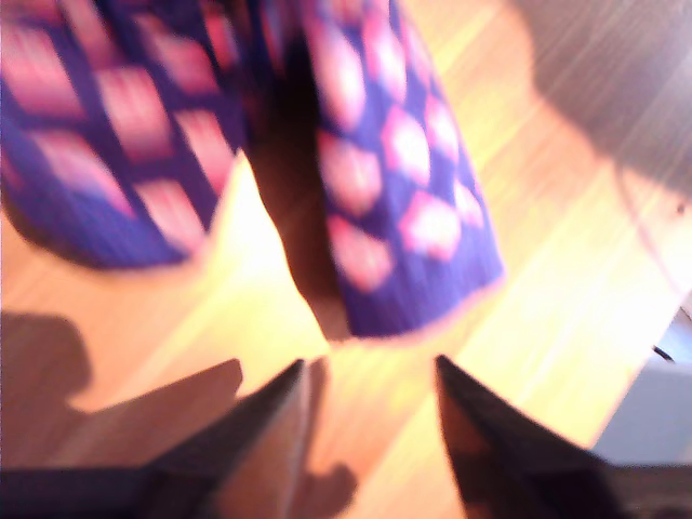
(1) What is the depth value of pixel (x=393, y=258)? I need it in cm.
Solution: ~16.9 centimetres
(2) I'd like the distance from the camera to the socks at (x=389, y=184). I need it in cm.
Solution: ~16.3 centimetres
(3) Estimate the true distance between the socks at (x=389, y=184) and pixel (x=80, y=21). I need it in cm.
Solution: ~10.8 centimetres
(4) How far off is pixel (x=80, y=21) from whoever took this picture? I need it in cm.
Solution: ~15.1 centimetres
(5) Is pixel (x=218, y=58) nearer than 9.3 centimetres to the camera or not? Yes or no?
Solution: no
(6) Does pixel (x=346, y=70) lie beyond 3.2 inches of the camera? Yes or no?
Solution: yes
